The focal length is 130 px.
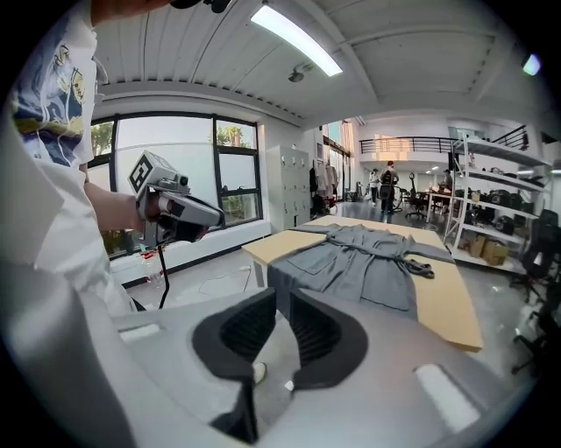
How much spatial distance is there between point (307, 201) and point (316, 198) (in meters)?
0.84

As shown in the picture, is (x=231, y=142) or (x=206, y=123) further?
(x=231, y=142)

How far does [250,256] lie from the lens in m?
0.68

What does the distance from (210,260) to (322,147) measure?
14.460 feet

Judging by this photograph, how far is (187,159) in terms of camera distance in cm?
181.2

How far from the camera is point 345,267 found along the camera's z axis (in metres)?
0.45

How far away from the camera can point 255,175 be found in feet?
9.06

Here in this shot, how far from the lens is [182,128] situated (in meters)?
1.63

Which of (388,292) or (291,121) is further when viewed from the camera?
(291,121)

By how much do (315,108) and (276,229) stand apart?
9.610 ft

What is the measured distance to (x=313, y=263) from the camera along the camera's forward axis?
50.5cm

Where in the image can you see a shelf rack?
[504, 189]

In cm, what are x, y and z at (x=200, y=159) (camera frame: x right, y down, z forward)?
(-141.4, -112.8, 195.2)

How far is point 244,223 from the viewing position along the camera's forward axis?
2758 millimetres

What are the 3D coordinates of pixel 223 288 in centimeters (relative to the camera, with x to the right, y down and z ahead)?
(-69.8, 76.8, 141.3)

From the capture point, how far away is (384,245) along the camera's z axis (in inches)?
22.64

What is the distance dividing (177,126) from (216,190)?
1354 mm
